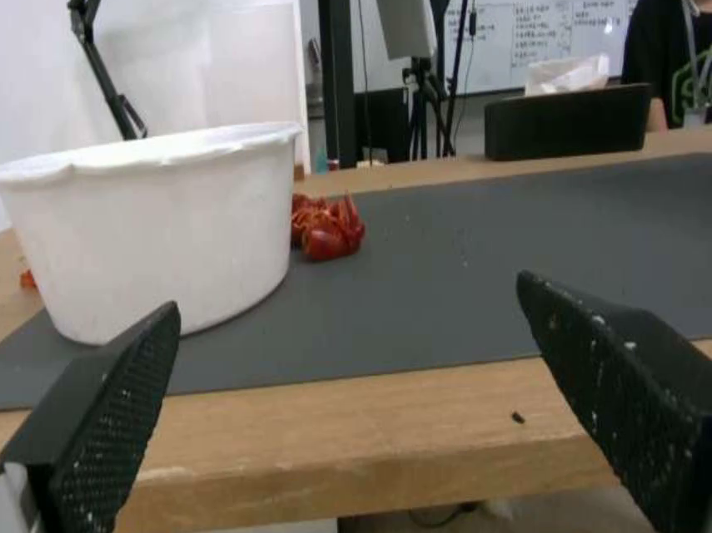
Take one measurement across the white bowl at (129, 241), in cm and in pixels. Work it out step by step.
Physical size ≈ 17.6 cm
Opposite edges: (25, 257), (290, 217)
Apparent size = √((290 - 25)² + (257 - 217)²) = 268 px
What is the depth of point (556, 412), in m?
0.172
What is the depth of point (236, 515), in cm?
17.0
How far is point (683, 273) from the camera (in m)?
0.265
